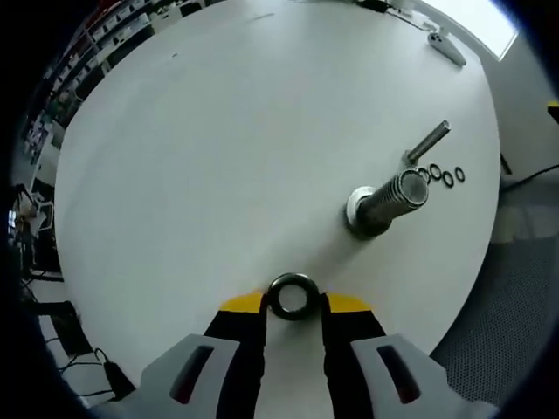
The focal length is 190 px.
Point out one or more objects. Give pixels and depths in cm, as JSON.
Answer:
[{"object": "thin bolt", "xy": [429, 143], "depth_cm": 11.0}, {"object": "threaded stud", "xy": [387, 202], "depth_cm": 8.5}, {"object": "white table", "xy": [218, 131], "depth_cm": 15.5}, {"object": "thick metal washer", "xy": [292, 296], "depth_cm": 12.4}]

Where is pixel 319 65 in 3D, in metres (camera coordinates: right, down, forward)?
(0.035, -0.185, 0.177)

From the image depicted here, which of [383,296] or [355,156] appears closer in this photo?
[383,296]

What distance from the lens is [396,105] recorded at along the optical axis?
6.39 inches

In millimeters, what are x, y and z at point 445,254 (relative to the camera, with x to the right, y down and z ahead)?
(145, 39, 127)

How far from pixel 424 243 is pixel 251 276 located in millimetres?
145

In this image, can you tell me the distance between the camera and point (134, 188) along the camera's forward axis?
5.73 inches

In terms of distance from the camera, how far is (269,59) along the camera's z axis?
0.596ft

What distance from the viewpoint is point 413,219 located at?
0.13 meters

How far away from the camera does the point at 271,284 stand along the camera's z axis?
12.4cm

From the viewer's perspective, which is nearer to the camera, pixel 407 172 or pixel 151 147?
pixel 407 172

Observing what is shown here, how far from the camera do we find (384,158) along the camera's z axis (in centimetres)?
14.6

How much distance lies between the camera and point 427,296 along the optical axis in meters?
0.12

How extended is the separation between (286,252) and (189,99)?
0.681 ft

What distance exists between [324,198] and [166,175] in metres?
0.15

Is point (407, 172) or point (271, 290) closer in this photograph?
point (407, 172)

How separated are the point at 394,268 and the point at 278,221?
0.326 feet

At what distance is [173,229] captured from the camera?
0.446ft
